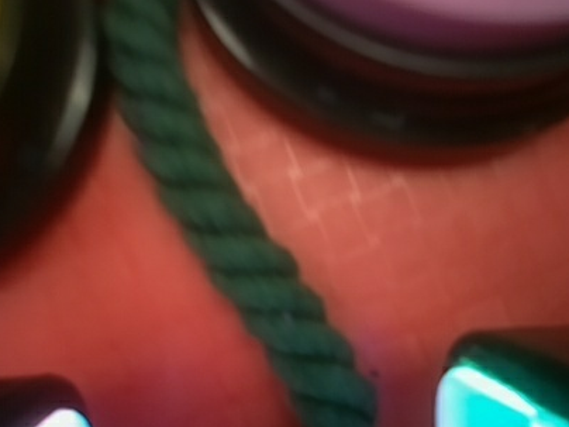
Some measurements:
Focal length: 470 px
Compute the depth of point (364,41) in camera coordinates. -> 6.2 centimetres
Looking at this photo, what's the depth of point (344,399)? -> 6.6 centimetres
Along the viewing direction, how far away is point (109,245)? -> 8.1 centimetres
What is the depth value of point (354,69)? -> 6.6 centimetres
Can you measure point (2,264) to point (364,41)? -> 7.1 centimetres
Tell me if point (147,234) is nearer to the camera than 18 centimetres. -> yes
